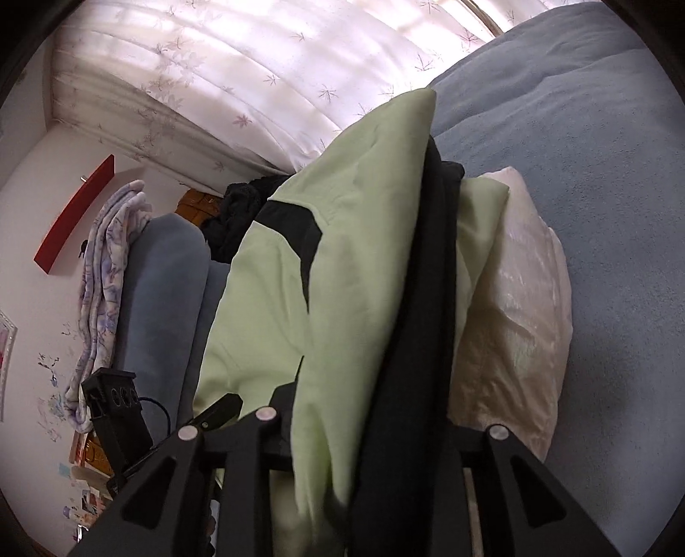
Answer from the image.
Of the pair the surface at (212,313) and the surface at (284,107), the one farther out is the surface at (284,107).
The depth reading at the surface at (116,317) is 413 mm.
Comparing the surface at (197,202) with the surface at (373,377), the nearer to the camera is the surface at (373,377).
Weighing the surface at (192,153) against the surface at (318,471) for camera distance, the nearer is the surface at (318,471).
